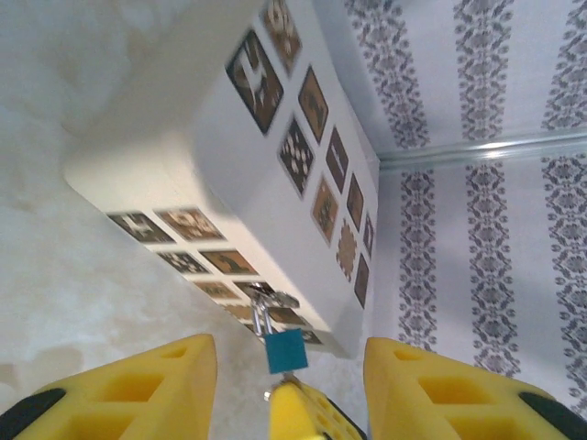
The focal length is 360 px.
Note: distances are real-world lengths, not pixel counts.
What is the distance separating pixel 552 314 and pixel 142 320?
2.239ft

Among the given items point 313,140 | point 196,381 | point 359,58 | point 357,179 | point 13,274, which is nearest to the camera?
point 196,381

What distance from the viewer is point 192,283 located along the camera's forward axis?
9.82 inches

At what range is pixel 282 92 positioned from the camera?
196 millimetres

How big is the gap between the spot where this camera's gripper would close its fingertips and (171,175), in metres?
0.082

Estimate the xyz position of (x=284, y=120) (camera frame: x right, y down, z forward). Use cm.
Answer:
(-0.1, -5.6, 19.6)

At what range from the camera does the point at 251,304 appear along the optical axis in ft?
0.790

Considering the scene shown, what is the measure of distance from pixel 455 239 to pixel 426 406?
0.739 m

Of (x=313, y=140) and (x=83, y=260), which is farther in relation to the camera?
(x=313, y=140)

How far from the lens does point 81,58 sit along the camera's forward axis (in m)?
0.184

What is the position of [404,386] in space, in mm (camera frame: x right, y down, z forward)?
(22, 30, 66)

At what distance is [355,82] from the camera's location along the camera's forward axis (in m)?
0.626

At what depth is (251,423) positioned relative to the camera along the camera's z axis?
1.002ft

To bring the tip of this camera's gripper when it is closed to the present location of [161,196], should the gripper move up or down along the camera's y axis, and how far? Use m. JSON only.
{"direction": "up", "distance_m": 0.045}

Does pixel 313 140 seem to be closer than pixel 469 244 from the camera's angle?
Yes

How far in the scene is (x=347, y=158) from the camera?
0.293 metres

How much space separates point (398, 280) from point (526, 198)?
11.52 inches

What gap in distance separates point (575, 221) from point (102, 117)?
77.1cm

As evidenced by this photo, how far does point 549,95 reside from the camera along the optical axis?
1.990 feet

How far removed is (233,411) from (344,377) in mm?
276

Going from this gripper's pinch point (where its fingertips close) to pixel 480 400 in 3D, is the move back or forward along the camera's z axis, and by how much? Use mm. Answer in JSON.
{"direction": "back", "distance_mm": 28}

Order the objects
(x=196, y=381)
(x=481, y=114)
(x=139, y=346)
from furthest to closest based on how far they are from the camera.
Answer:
(x=481, y=114) > (x=139, y=346) > (x=196, y=381)

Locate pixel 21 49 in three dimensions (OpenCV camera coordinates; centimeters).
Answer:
(-11.8, -7.7, 15.9)

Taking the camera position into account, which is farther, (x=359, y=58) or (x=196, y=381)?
(x=359, y=58)

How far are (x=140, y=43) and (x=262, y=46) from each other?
89 millimetres

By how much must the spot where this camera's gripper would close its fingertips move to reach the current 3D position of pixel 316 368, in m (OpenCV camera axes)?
(0.035, 0.142, 0.341)

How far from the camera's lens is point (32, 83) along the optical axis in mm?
162
